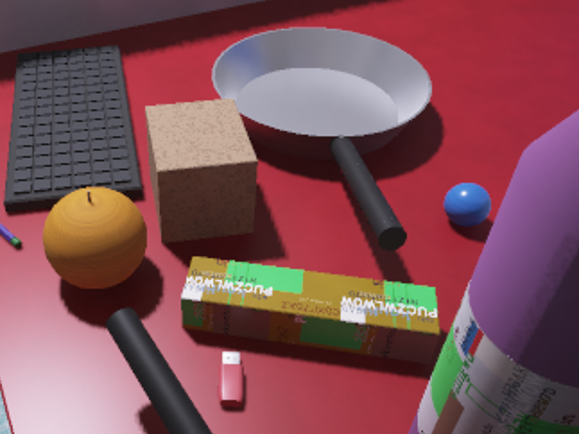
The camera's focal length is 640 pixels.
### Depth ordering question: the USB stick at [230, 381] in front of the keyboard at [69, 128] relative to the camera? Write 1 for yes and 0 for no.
1

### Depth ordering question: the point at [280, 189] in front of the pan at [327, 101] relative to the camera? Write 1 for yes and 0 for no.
1

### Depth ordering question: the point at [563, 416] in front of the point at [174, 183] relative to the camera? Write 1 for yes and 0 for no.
1

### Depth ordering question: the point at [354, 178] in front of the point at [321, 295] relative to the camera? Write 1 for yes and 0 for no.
0

